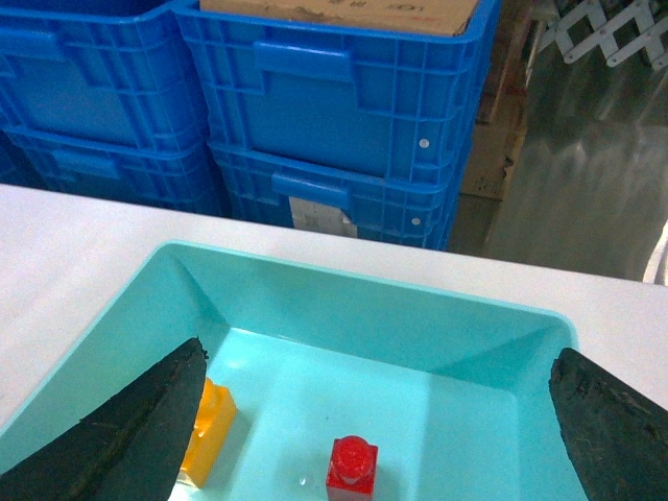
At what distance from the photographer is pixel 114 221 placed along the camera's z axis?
20.98 inches

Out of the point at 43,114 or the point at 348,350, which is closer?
the point at 348,350

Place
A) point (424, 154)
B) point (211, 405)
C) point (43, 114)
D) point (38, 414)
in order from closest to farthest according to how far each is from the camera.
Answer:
point (38, 414), point (211, 405), point (424, 154), point (43, 114)

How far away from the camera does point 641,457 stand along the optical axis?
0.073 metres

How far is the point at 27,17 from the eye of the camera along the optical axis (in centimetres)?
44.6

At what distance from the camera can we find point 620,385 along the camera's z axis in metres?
0.088

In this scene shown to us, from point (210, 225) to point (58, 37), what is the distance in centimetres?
25.6

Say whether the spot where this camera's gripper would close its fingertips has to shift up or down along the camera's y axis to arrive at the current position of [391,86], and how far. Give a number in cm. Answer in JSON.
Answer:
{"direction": "up", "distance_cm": 19.6}

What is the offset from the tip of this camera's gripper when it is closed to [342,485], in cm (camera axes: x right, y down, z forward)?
(-0.7, 12.0, 16.6)

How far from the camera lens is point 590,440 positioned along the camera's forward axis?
3.37 inches

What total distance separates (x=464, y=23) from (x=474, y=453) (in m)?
0.395

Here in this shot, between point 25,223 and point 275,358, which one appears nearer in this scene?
point 275,358

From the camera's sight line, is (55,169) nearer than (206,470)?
No

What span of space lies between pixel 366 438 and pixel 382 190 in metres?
0.279

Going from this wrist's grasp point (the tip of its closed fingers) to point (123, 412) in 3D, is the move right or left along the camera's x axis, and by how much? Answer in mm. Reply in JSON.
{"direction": "left", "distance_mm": 47}

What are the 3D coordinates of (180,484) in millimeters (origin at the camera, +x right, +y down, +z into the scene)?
(-116, 162, 306)

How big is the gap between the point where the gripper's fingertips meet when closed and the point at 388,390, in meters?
0.272

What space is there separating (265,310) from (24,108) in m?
0.480

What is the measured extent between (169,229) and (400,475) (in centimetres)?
38.6

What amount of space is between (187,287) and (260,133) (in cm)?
23.7

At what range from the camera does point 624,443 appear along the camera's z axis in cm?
7.7

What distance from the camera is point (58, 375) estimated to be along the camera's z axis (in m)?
0.262

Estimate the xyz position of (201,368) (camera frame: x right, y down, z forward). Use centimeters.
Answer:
(-3.1, 2.4, 9.6)

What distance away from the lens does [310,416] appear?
0.344 m

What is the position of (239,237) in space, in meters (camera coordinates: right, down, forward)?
(-0.120, -0.030, 0.505)

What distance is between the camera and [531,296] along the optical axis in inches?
16.92

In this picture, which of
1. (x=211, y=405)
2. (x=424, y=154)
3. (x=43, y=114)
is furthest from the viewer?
(x=43, y=114)
